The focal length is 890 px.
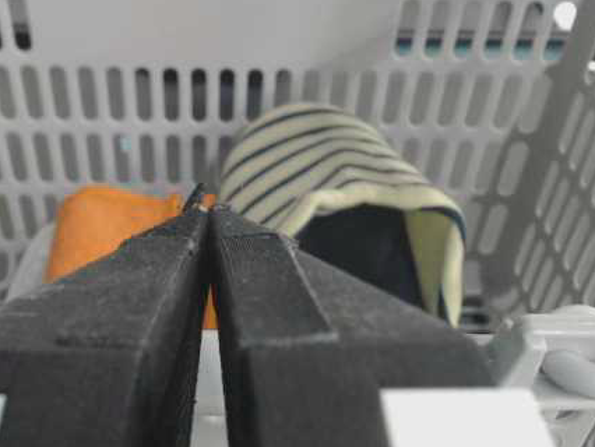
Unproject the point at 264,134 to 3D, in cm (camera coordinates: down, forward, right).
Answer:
(-4.7, 47.2, -1.7)

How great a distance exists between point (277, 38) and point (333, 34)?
1.15 inches

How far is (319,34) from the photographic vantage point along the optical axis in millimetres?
461

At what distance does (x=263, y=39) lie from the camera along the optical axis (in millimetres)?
459

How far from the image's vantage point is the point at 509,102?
522 millimetres

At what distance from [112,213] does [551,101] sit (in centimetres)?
25.5

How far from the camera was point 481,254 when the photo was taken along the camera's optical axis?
58.0 centimetres

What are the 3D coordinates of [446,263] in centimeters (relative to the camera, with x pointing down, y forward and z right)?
(1.8, 40.4, 6.6)

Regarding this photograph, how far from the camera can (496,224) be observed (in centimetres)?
56.4

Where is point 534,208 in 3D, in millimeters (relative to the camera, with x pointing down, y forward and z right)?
(-9, 549, 142)

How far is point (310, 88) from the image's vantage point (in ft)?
1.60

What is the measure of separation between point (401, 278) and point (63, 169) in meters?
0.21

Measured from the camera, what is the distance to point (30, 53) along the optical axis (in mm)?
449

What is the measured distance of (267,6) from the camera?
44.5 cm

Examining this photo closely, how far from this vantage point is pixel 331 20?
455mm
